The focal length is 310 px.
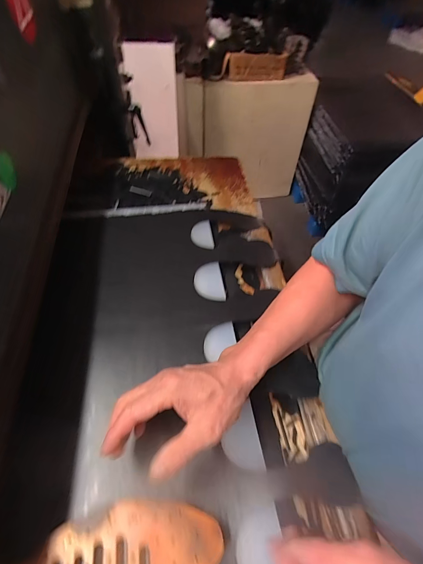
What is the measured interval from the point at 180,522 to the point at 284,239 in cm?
185.0

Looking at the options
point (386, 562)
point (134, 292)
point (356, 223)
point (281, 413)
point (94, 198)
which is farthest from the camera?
point (94, 198)

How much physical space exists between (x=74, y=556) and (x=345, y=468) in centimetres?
28.1

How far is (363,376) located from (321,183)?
1.414 m

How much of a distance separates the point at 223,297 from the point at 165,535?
29.5cm

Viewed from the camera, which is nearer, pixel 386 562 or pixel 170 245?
pixel 386 562

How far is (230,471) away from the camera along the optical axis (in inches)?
13.46

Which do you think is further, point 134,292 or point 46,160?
point 46,160

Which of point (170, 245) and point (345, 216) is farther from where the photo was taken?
point (170, 245)

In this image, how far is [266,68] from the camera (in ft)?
4.751

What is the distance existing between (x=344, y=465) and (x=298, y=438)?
2.48 inches

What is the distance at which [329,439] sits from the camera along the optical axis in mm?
367

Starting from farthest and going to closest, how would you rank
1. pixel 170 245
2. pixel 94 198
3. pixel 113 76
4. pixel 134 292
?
pixel 113 76
pixel 94 198
pixel 170 245
pixel 134 292

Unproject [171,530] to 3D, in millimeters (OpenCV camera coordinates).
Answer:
(-37, 231, 288)

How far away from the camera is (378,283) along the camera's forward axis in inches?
12.38

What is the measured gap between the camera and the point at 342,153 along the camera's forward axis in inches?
55.78

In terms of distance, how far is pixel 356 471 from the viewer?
0.340 metres

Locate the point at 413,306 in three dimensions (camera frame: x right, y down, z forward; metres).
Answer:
(0.181, 0.022, 0.279)

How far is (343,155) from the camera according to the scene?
4.670ft

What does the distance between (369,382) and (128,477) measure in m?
0.287

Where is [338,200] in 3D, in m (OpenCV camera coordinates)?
(0.664, -0.426, 1.627)

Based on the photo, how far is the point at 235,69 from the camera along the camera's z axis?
146.4cm

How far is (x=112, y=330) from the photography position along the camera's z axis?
43.7cm
